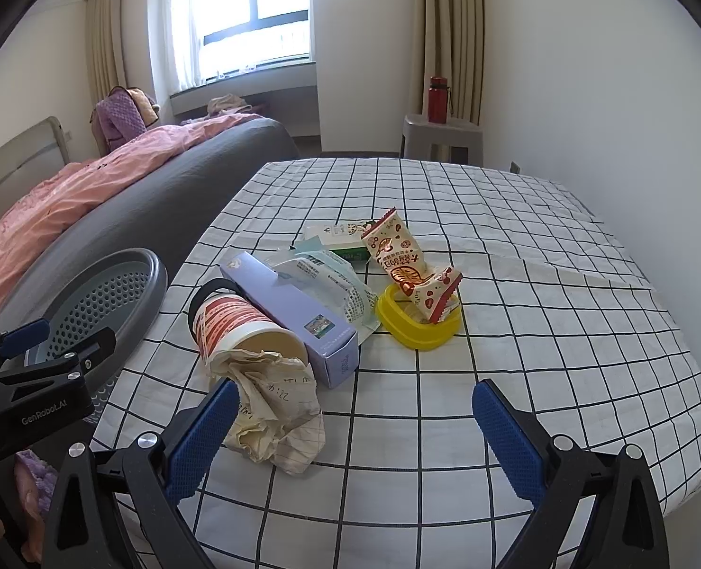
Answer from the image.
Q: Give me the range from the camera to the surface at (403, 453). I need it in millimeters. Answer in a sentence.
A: The distance between the lens and the surface at (403, 453) is 165 millimeters.
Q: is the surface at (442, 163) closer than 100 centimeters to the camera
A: yes
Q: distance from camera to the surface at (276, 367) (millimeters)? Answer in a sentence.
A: The camera sees the surface at (276, 367) at a depth of 153 millimeters.
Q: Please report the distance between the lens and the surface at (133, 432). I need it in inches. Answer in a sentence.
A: The camera sees the surface at (133, 432) at a depth of 6.4 inches.
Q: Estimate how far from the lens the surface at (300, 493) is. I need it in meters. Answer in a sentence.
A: The surface at (300, 493) lies at roughly 0.145 meters from the camera.
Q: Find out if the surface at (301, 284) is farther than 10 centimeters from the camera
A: yes
